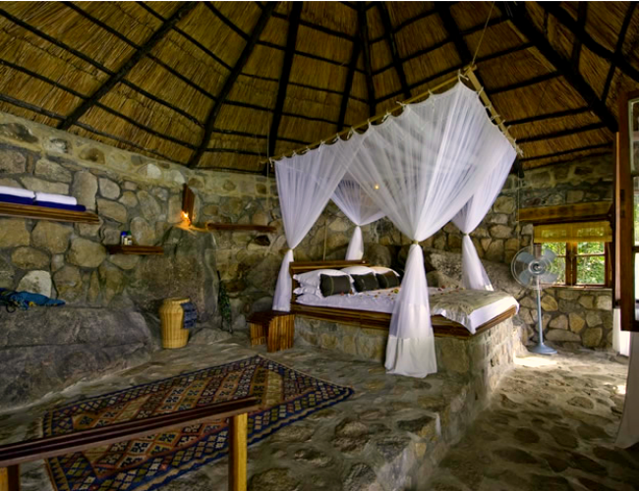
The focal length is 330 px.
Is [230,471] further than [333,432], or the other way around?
[333,432]

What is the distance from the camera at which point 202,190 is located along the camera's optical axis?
5.19 metres

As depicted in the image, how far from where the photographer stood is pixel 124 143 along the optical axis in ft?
14.0

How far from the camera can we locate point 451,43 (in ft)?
12.8

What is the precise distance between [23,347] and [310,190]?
3.28 meters

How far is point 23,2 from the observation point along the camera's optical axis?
2.75m

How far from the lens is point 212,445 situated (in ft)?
6.84

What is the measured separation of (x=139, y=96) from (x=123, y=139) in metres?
0.62

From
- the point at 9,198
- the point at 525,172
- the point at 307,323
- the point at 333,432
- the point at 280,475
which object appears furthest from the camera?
the point at 525,172

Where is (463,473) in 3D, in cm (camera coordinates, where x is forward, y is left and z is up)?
(225, -99, -157)

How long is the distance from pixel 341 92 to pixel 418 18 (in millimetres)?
1370

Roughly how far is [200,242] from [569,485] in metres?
4.61

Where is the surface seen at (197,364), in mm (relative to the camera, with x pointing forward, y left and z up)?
(3602, 1344, -1312)

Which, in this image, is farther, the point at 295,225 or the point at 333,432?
the point at 295,225

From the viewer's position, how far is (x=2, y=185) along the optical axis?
331 cm

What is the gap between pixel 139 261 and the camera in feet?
14.3

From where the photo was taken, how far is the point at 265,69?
4281 millimetres

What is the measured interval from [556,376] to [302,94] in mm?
4904

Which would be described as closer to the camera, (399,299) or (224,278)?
(399,299)

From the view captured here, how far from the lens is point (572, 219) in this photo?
4.90 meters

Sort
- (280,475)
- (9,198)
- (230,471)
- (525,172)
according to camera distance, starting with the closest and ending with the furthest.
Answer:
(230,471) → (280,475) → (9,198) → (525,172)

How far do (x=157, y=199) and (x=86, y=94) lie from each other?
58.4 inches

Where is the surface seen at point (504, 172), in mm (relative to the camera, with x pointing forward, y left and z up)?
(4359, -2464, 974)
